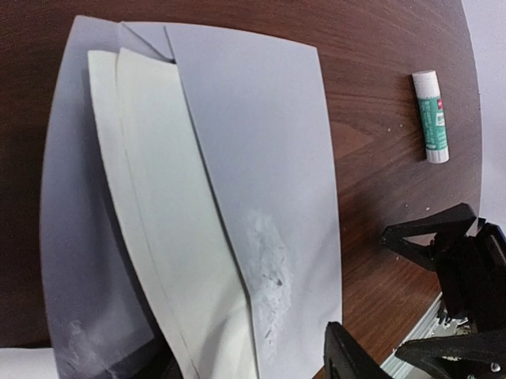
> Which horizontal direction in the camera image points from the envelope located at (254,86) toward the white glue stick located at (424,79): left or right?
Right
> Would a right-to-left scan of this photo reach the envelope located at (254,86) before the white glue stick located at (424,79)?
No
